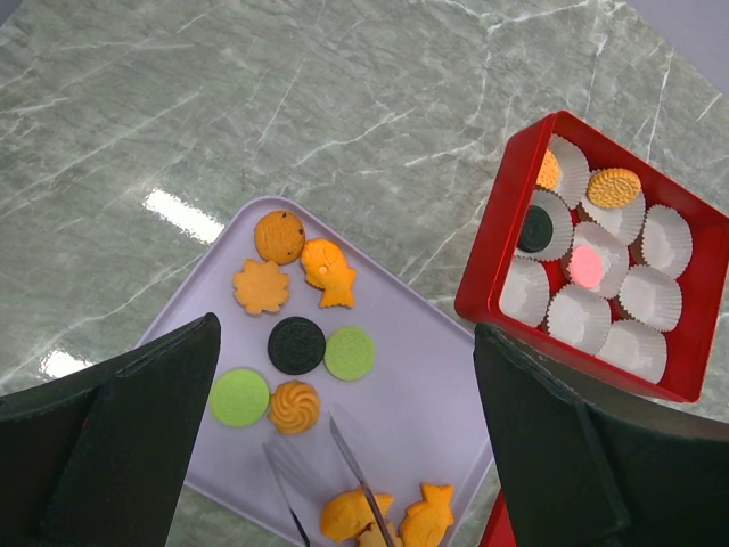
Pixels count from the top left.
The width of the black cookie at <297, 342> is 1.8 inches.
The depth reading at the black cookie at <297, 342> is 13.8 inches.
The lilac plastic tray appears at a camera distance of 15.3 inches.
